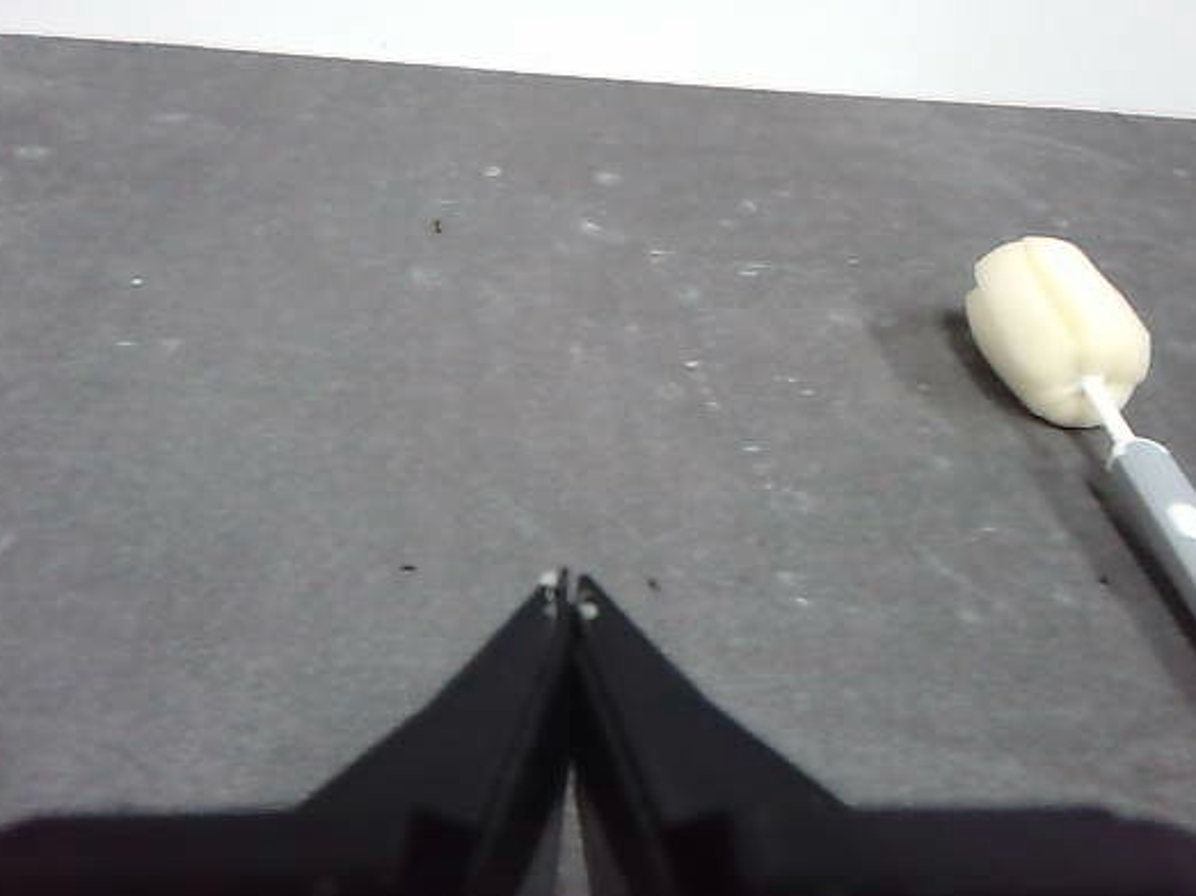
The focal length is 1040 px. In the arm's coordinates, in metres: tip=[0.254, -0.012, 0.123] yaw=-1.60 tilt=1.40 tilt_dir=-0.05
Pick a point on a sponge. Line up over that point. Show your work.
Sponge: at (1050, 325)
Where the gripper would land: below the image
Gap right in the image: about 0.190 m
Gap up in the image: about 0.253 m
Image right, in the arm's axes = (cos(yaw), sin(yaw)) = (cos(-1.60), sin(-1.60)) = (-0.029, -1.000)
Image up, in the arm's axes = (-sin(yaw), cos(yaw)) = (1.000, -0.029)
Move = gap right * image right + gap up * image up = 0.190 * (-0.029, -1.000) + 0.253 * (1.000, -0.029) = (0.247, -0.197) m
Goal = tip + move = (0.254, -0.012) + (0.247, -0.197) = (0.501, -0.209) m
Distance to move = sqrt(0.247^2 + (-0.197)^2) = 0.316 m
Lined up before moving (within 0.02 m)? 0.316 >= 0.02, so no
